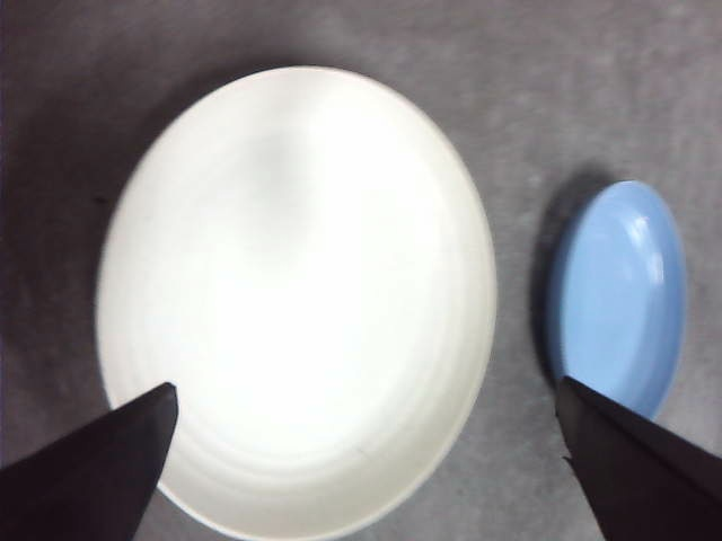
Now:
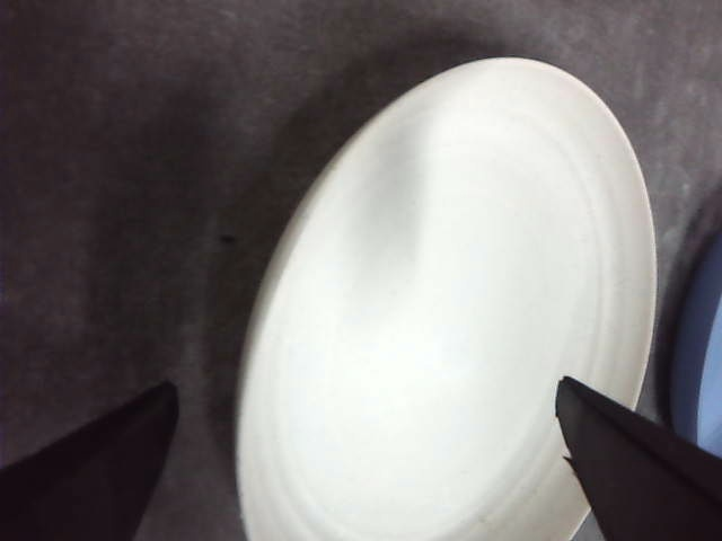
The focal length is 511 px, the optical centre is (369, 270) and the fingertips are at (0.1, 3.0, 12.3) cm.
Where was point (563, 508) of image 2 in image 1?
[432, 440]
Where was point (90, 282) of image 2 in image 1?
out of view
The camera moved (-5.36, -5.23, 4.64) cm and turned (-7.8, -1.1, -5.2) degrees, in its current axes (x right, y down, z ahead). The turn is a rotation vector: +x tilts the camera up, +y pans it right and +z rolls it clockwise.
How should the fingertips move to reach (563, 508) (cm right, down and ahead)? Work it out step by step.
Match in image 1: (432, 440)
Lens distortion: small
With the camera's turn undone = (432, 440) rotated by (7.8, 1.1, 5.2) degrees = (427, 371)
Disparity in y = 371 - 508 = -137 px
Pixels from centre = 371 - 270 = 101 px
Depth = (focal length * move down - pixels from centre * move ahead) / disparity = (511 * (-5.23) - 101 * 4.64) / (-137) = (-2672.53 - 468.64) / (-137) = -3141.17 / (-137) = 22.9 cm
Right of the camera = (x - centre x) * depth / focal length = (563 - 369) * 22.9 / 511 = 8.7 cm
Down from the camera = (y - centre y) * depth / focal length = (508 - 270) * 22.9 / 511 = 10.7 cm
Offset = (right, down, depth) - fingertips = (8.7, 10.7, 22.9) - (0.1, 3.0, 12.3) = (8.6, 7.7, 10.6) cm
Would closing now pinch that exact spot? no
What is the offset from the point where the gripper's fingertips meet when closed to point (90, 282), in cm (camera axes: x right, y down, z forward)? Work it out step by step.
Match in image 1: out of view, so can't triangulate
Estimated depth ≈ 12.2 cm
Right of the camera = (x - centre x) * depth / focal length = (90 - 369) * 12.2 / 511 = -6.7 cm
Down from the camera = (y - centre y) * depth / focal length = (282 - 270) * 12.2 / 511 = 0.3 cm
Offset = (right, down, depth) - fingertips = (-6.7, 0.3, 12.2) - (0.1, 3.0, 12.3) = (-6.8, -2.7, -0.1) cm
Would closing now pinch that exact spot? no
